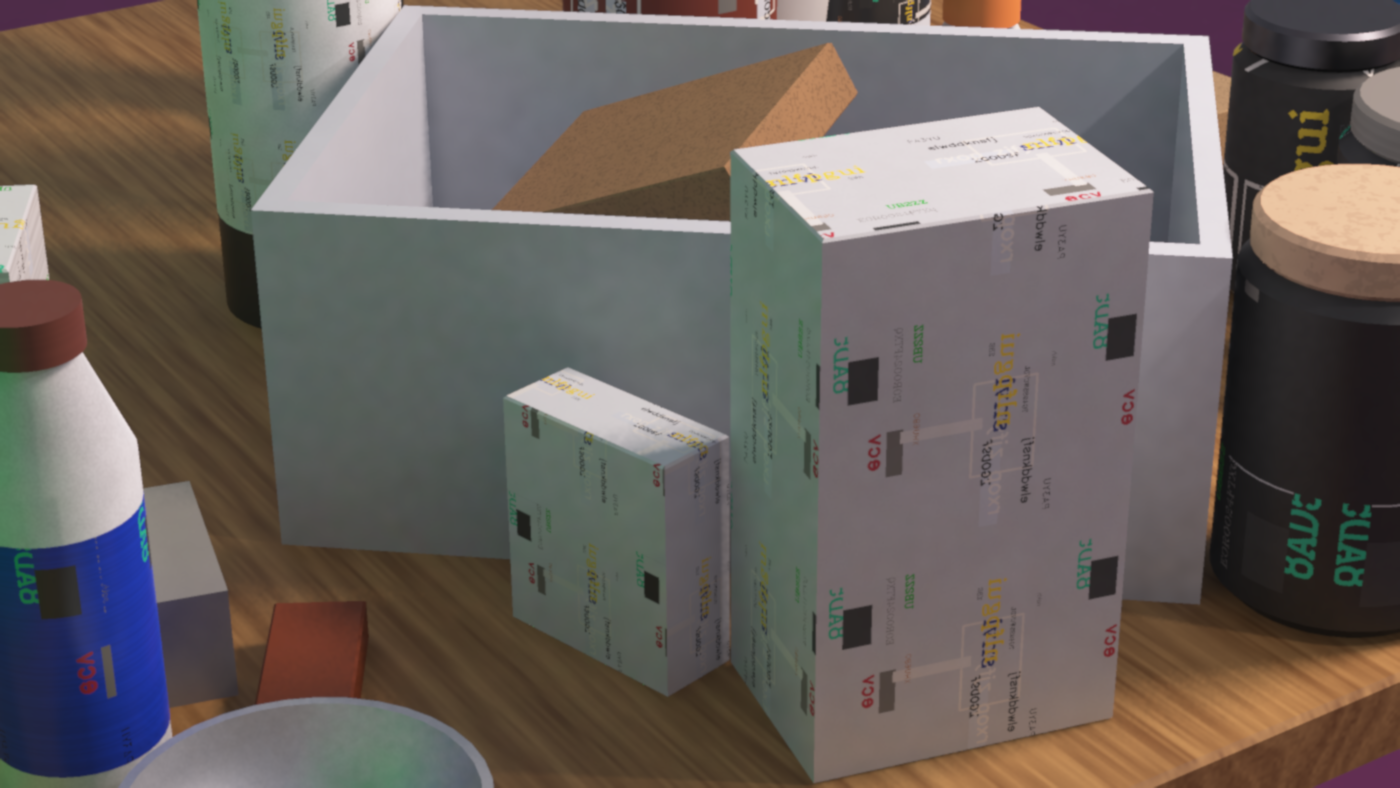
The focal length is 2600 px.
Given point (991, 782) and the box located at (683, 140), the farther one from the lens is the box located at (683, 140).
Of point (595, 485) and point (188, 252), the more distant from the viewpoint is point (188, 252).
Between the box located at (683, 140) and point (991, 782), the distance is 25.0 centimetres.
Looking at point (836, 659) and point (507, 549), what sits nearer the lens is point (836, 659).
